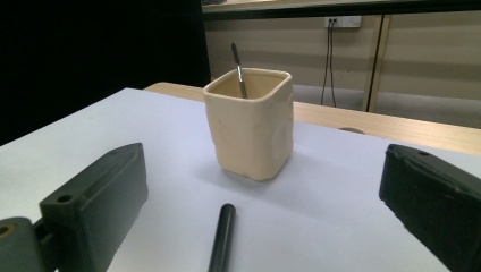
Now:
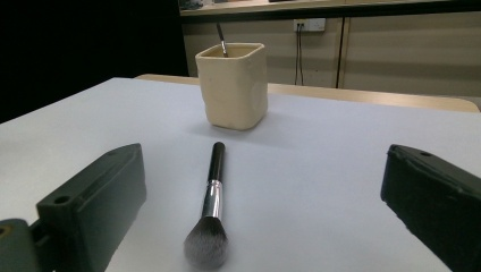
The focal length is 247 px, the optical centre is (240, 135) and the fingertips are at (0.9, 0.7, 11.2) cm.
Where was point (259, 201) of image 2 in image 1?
out of view
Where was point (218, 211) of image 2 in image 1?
out of view
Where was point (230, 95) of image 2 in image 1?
[245, 143]
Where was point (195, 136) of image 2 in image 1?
[202, 184]
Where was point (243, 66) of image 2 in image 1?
[262, 109]
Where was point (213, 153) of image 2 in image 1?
[220, 218]
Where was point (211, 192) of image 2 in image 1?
out of view
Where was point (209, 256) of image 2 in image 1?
out of view
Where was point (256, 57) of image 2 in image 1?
[281, 94]
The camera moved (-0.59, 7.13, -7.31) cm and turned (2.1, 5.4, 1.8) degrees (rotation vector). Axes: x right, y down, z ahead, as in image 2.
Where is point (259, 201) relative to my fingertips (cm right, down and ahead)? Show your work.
In image 1: out of view, so can't triangulate
Estimated depth ≈ 24.6 cm
Right of the camera = (x - centre x) * depth / focal length = (259 - 240) * 24.6 / 247 = 1.9 cm
Down from the camera = (y - centre y) * depth / focal length = (201 - 135) * 24.6 / 247 = 6.6 cm
Offset = (right, down, depth) - fingertips = (1.9, 6.6, 24.6) - (0.9, 0.7, 11.2) = (1.0, 5.9, 13.4) cm
Between the fingers? no
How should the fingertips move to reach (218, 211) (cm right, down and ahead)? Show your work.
In image 1: out of view, so can't triangulate
Estimated depth ≈ 22.3 cm
Right of the camera = (x - centre x) * depth / focal length = (218 - 240) * 22.3 / 247 = -2.0 cm
Down from the camera = (y - centre y) * depth / focal length = (211 - 135) * 22.3 / 247 = 6.9 cm
Offset = (right, down, depth) - fingertips = (-2.0, 6.9, 22.3) - (0.9, 0.7, 11.2) = (-2.9, 6.2, 11.1) cm
Between the fingers? no
